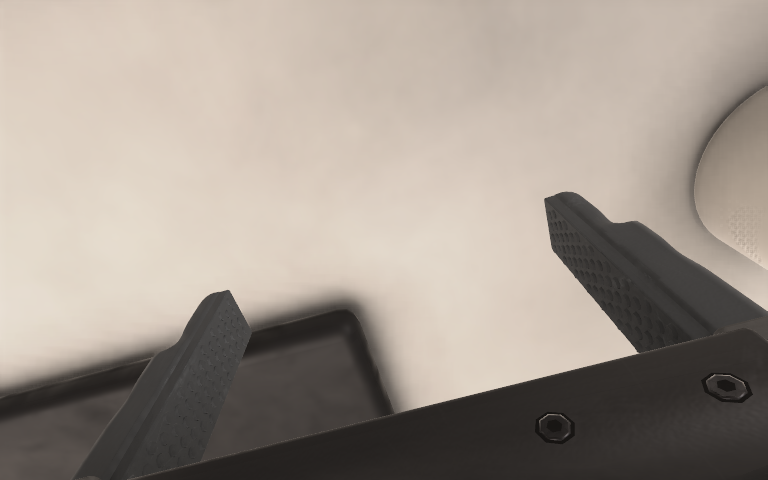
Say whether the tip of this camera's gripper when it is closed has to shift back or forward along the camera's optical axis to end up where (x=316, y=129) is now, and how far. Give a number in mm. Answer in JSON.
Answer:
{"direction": "forward", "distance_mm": 42}

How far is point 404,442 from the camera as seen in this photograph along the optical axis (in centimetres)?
6.0

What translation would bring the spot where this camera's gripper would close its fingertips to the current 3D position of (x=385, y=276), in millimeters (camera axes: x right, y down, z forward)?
(-1, 9, 76)

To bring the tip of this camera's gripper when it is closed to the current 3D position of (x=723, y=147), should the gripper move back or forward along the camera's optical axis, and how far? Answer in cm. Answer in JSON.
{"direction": "forward", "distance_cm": 3.8}

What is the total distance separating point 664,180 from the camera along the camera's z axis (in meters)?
0.210

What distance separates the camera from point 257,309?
235 millimetres

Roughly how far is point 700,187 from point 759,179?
0.032 meters

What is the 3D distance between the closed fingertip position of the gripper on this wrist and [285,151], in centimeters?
8.2

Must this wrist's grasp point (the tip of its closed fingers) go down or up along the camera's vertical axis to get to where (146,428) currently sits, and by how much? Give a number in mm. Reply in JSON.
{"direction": "down", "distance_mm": 33}

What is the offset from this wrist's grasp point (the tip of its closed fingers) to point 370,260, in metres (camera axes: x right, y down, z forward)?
(-0.009, 0.000, 0.071)

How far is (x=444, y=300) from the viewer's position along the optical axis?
0.772ft

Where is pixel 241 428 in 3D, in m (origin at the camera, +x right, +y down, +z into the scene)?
(-0.079, 0.104, 0.242)

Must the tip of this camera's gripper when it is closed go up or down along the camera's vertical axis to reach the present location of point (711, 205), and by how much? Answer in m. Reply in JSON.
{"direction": "up", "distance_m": 0.026}

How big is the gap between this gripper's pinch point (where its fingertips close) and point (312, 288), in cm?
8.8

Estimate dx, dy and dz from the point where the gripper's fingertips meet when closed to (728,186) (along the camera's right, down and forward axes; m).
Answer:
(0.145, -0.033, 0.033)

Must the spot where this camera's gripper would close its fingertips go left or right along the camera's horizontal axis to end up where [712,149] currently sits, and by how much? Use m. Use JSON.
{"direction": "right", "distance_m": 0.145}

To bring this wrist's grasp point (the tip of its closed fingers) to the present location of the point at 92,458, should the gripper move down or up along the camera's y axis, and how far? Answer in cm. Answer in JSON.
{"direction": "down", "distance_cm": 3.7}

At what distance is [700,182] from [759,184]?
32mm

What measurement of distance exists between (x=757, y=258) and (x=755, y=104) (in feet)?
0.214

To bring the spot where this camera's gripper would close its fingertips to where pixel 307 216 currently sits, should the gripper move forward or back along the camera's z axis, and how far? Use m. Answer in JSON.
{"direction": "forward", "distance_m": 0.060}
